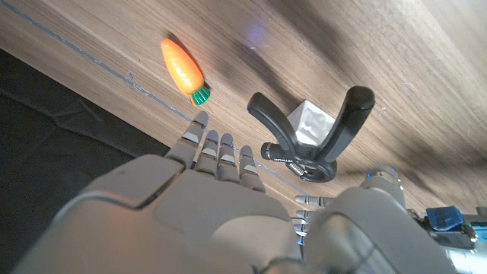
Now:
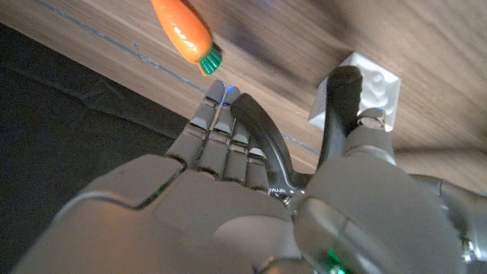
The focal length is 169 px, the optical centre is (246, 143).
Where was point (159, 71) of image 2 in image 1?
[148, 98]
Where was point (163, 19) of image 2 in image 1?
[168, 61]
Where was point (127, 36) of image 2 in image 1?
[125, 67]
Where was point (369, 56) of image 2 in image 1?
[315, 104]
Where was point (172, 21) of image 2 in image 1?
[175, 63]
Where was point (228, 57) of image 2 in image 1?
[215, 93]
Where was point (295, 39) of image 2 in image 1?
[266, 87]
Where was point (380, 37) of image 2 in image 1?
[320, 92]
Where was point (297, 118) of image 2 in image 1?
hidden
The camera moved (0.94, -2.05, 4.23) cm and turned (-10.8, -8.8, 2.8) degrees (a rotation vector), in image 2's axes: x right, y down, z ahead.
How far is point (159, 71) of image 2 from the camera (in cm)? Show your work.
Match in image 1: (148, 98)
Lens distortion: small, but non-square pixels can throw off triangulation
Depth: about 34.6 cm
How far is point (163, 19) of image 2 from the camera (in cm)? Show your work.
Match in image 1: (168, 61)
Lens distortion: small, but non-square pixels can throw off triangulation
Depth: about 17.3 cm
